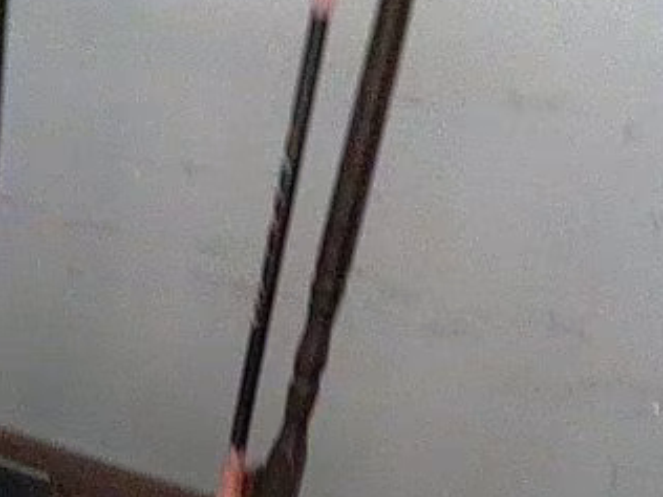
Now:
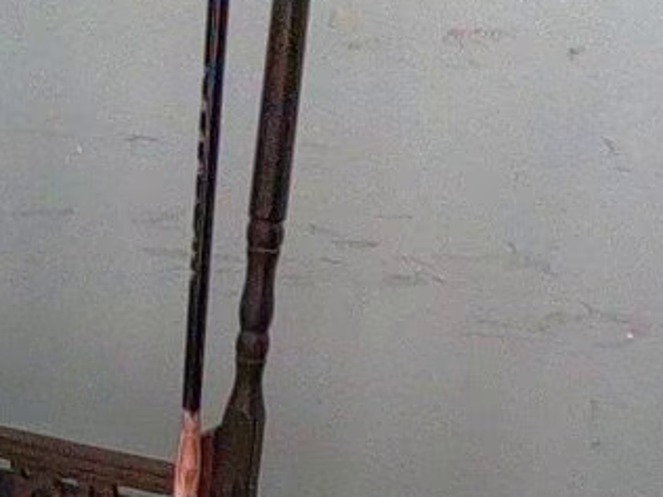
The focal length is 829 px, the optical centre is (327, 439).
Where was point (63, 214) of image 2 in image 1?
[113, 233]
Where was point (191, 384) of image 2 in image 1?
[241, 423]
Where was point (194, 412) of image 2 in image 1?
[239, 449]
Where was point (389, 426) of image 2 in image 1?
[411, 470]
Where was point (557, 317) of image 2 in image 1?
[586, 382]
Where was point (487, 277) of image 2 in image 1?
[523, 337]
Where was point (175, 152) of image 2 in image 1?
[230, 185]
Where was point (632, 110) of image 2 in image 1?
out of view
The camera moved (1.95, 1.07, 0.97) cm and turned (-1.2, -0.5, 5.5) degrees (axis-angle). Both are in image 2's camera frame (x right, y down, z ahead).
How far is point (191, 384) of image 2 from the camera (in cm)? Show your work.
Match in image 1: (241, 423)
Lens distortion: small
Without the rotation = (241, 423) rotated by (1.2, 0.5, -5.5) degrees = (246, 414)
Disparity in x = 246 − 191 = 55 px
Pixels from centre = 246 − 327 = -81 px
Depth = (focal length × move right − pixels from centre × move ahead) ÷ disparity = (829 × 1.95 − (-81) × 0.97) ÷ 55 = (1616.55 − (-78.57)) ÷ 55 = 1695.12 ÷ 55 = 30.8 cm
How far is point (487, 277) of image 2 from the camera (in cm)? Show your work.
Match in image 1: (523, 337)
Lens distortion: small
Without the rotation = (523, 337) rotated by (1.2, 0.5, -5.5) degrees = (520, 300)
Disparity in x = 520 − 487 = 33 px
Pixels from centre = 520 − 327 = 193 px
Depth = (focal length × move right − pixels from centre × move ahead) ÷ disparity = (829 × 1.95 − 193 × 0.97) ÷ 33 = (1616.55 − 187.21) ÷ 33 = 1429.34 ÷ 33 = 43.3 cm
